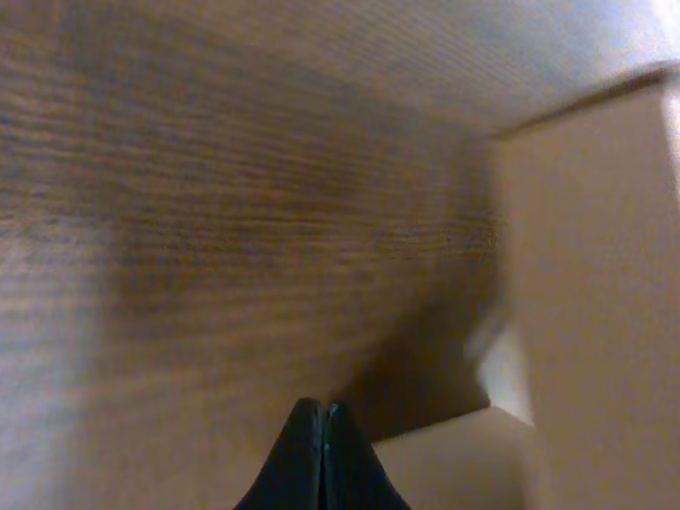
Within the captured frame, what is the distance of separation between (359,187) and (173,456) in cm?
10.2

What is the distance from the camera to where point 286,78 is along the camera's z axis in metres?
0.126

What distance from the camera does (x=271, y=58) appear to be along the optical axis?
120 mm

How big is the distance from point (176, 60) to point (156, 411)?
90mm

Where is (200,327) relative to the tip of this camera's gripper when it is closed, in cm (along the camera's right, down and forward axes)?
(-3.5, -1.4, 3.1)

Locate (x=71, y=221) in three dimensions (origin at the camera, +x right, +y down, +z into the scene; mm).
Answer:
(-57, -7, 97)

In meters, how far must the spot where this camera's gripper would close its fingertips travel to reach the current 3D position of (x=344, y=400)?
0.092

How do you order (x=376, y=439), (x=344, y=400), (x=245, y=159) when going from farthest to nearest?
1. (x=376, y=439)
2. (x=344, y=400)
3. (x=245, y=159)

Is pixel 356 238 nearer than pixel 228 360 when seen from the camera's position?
No

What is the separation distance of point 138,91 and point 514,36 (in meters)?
0.169

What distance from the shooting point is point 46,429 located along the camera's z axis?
0.340 feet

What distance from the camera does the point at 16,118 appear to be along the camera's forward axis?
85 millimetres

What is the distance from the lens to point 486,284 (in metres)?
0.247

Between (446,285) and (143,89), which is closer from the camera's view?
(143,89)

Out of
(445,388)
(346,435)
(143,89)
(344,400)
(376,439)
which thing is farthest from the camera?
(445,388)

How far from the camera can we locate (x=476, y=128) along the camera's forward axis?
200mm

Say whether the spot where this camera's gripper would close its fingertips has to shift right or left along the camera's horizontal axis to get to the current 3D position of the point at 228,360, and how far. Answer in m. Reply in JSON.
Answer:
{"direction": "left", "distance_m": 0.030}

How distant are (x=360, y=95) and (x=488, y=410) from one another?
0.225m

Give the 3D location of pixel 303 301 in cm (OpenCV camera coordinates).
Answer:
(-1.2, 1.5, 15.3)

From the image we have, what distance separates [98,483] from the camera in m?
0.117

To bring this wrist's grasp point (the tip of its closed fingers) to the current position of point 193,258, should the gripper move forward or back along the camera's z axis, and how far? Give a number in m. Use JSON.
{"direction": "forward", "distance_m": 0.024}

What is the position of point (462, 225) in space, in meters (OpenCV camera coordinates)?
(0.056, -0.013, 0.213)

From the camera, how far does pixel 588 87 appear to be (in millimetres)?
274

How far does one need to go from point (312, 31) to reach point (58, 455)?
0.415 feet

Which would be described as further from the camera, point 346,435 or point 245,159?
point 245,159

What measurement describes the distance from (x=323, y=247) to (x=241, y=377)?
0.160 ft

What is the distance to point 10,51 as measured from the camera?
0.269 ft
